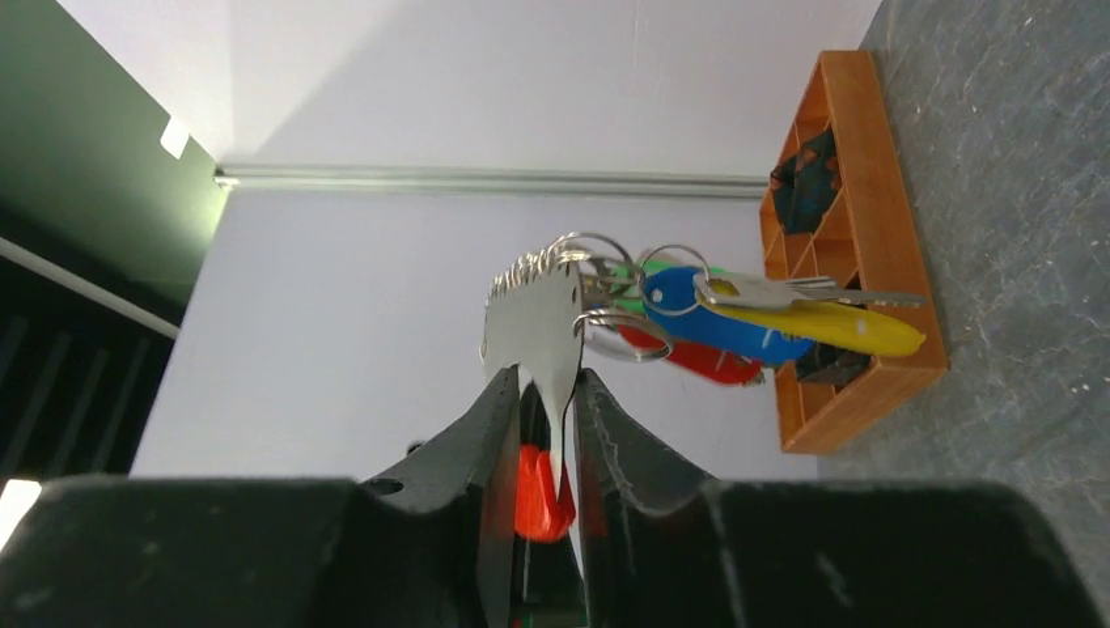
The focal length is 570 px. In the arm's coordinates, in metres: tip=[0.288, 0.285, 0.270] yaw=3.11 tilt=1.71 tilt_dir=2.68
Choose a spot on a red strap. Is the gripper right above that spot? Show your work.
Red strap: pixel (545, 513)
Spot straight below the gripper: right of the image
Offset right in the image ≈ -0.019 m
Offset up in the image ≈ 0.028 m
Image right, in the arm's axes = (cos(yaw), sin(yaw)) = (cos(3.11), sin(3.11)) = (-1.000, 0.032)
Image up, in the arm's axes = (-sin(yaw), cos(yaw)) = (-0.032, -1.000)
Move = offset right × image right + offset up × image up = -0.019 × (-1.000, 0.032) + 0.028 × (-0.032, -1.000) = (0.018, -0.029) m
Target = tip + move = (0.288, 0.285) + (0.018, -0.029) = (0.306, 0.256) m
Distance to move = √(0.018² + (-0.029)²) = 0.034 m
Lined up (within 0.02 m)? 0.034 ≥ 0.02, so no
